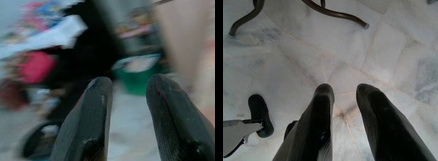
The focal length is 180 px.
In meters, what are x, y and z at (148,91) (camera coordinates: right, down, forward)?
(0.022, 0.006, 0.099)

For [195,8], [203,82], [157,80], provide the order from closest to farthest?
[157,80] → [203,82] → [195,8]

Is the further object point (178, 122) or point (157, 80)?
point (157, 80)

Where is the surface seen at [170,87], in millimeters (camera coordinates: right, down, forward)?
(27, 3, 77)

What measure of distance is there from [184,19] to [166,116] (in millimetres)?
954

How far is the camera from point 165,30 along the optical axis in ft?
3.199

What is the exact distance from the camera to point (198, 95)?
0.938ft

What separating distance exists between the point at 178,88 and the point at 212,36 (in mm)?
407

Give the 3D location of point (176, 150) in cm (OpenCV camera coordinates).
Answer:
(2.3, 2.4, 6.1)

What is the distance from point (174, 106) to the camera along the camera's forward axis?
6.7 centimetres

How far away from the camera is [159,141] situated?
85 millimetres

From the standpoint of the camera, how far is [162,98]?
0.076 meters

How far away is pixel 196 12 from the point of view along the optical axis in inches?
33.41

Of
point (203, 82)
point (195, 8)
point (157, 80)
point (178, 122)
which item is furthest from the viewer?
point (195, 8)

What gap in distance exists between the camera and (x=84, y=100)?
0.241ft

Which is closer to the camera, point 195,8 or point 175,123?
point 175,123

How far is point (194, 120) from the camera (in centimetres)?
6.1

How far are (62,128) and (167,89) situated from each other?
0.147ft

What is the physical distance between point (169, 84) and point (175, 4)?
93.4 centimetres

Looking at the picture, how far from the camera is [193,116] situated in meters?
0.063

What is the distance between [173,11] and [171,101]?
95.2 centimetres
